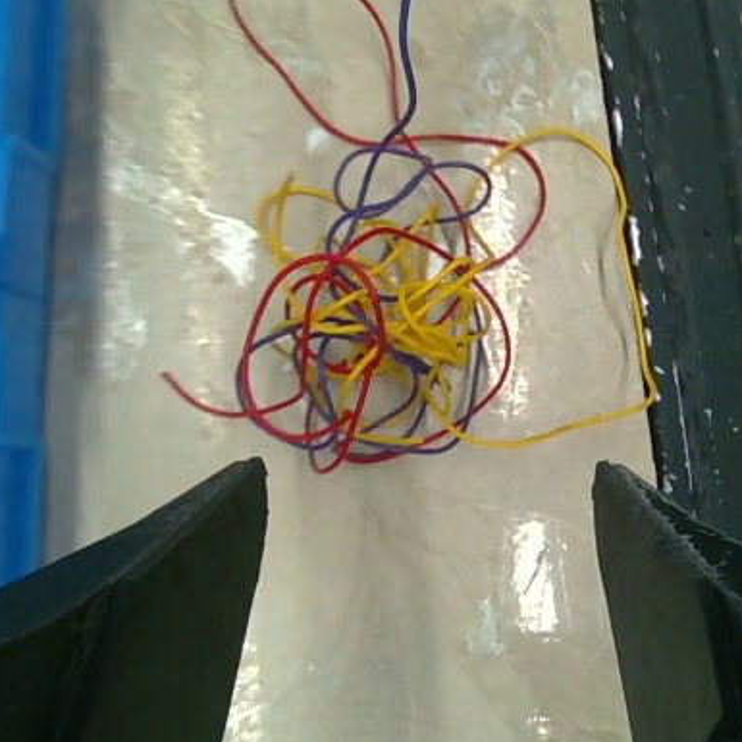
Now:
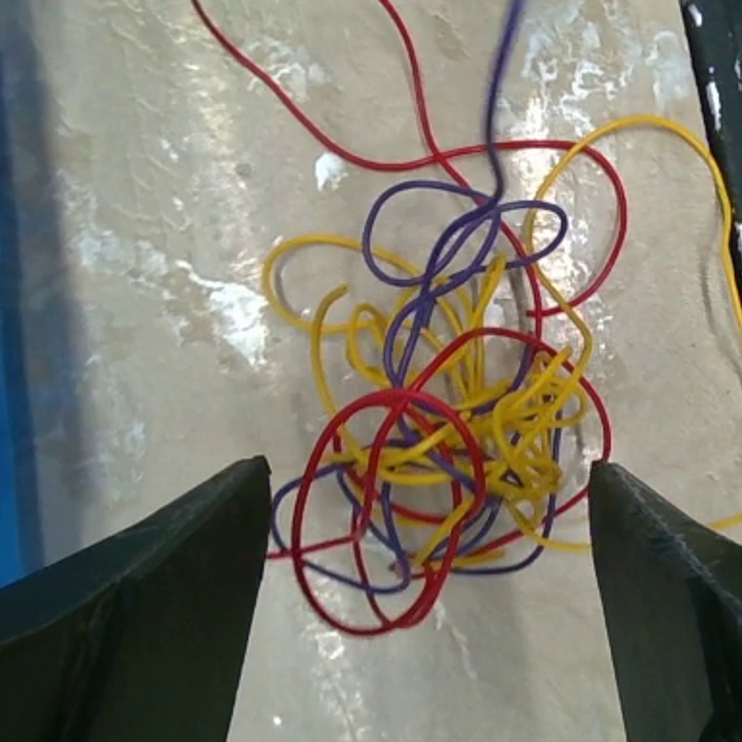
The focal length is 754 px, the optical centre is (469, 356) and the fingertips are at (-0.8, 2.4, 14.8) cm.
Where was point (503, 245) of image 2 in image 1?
[443, 201]
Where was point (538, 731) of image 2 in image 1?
[443, 612]
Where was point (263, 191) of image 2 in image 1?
[264, 150]
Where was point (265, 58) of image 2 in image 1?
[278, 52]
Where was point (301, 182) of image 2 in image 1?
[295, 147]
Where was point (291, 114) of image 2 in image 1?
[294, 95]
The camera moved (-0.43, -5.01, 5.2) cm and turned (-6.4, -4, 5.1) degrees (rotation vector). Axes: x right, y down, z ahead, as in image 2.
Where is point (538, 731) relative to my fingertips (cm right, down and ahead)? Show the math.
In image 1: (443, 612)
Lens distortion: small
With the camera's turn undone = (443, 612) rotated by (6.4, 4, -5.1) degrees = (514, 520)
Disparity in y = 520 - 731 = -211 px
Pixels from centre = 520 - 356 = 164 px
Depth = (focal length · move down - pixels from centre · move ahead) / disparity = (754 · (-5.01) - 164 · 5.2) / (-211) = (-3777.54 - 852.8) / (-211) = -4630.34 / (-211) = 21.9 cm
Right of the camera = (x - centre x) · depth / focal length = (538 - 469) · 21.9 / 754 = 2.0 cm
Down from the camera = (y - centre y) · depth / focal length = (731 - 356) · 21.9 / 754 = 10.9 cm
From the fingertips = (right, down, depth) - fingertips = (2.0, 10.9, 21.9) - (-0.8, 2.4, 14.8) = (2.8, 8.5, 7.1) cm
Would the fingertips close on that exact spot? no
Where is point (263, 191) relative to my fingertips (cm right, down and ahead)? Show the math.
In image 1: (264, 150)
Lens distortion: small
With the camera's turn undone = (264, 150) rotated by (6.4, 4, -5.1) degrees = (292, 78)
Disparity in y = 78 - 191 = -113 px
Pixels from centre = 78 - 356 = -278 px
Depth = (focal length · move down - pixels from centre · move ahead) / disparity = (754 · (-5.01) - (-278) · 5.2) / (-113) = (-3777.54 - (-1445.6)) / (-113) = -2331.94 / (-113) = 20.6 cm
Right of the camera = (x - centre x) · depth / focal length = (263 - 469) · 20.6 / 754 = -5.6 cm
Down from the camera = (y - centre y) · depth / focal length = (191 - 356) · 20.6 / 754 = -4.5 cm
From the fingertips = (right, down, depth) - fingertips = (-5.6, -4.5, 20.6) - (-0.8, 2.4, 14.8) = (-4.8, -6.9, 5.8) cm
Would the fingertips close on that exact spot? no
